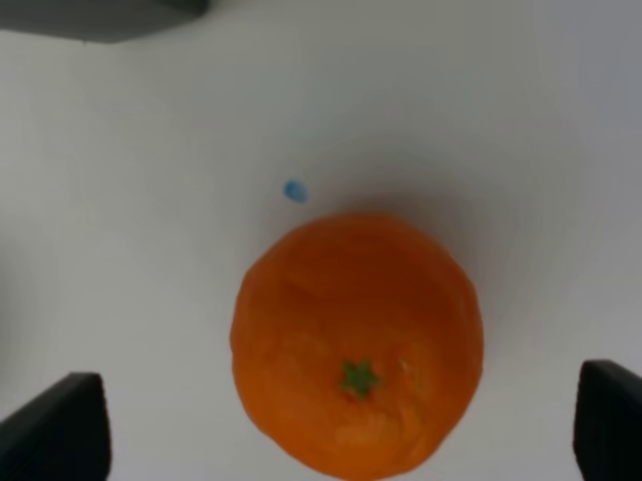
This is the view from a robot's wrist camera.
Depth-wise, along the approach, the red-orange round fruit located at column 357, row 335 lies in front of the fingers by 1.4 inches.
